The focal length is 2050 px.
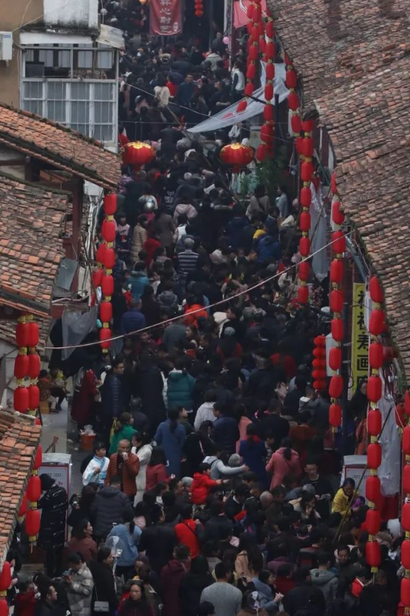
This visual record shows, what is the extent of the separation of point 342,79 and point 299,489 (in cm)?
865

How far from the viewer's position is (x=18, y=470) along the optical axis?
20.7m

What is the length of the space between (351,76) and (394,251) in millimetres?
9625

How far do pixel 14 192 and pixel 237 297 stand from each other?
11.3 metres

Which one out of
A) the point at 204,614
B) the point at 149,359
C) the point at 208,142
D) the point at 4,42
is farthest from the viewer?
the point at 208,142

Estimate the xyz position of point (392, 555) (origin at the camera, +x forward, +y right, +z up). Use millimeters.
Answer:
(24662, 2259, -2981)

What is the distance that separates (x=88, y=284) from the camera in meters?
33.3

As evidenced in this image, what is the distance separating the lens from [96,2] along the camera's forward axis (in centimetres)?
3992

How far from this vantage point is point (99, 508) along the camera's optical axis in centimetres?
2545

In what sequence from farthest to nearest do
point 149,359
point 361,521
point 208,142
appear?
point 208,142 → point 149,359 → point 361,521

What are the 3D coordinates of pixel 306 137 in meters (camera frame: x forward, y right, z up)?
(37.61, 1.86, 3.12)

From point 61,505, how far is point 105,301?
7.81 meters

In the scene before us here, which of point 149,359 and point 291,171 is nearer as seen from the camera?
point 149,359

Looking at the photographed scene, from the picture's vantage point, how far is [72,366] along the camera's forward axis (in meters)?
33.0

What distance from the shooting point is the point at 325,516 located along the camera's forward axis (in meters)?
26.1

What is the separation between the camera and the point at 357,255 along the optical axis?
1211 inches

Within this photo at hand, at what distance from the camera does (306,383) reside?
105 ft

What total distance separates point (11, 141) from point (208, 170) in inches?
606

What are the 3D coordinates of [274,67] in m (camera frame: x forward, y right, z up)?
(46.19, 1.56, 5.40)

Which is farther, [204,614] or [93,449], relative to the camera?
[93,449]

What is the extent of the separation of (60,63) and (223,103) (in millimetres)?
11644

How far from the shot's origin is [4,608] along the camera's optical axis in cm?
2230

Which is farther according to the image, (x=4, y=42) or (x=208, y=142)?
(x=208, y=142)
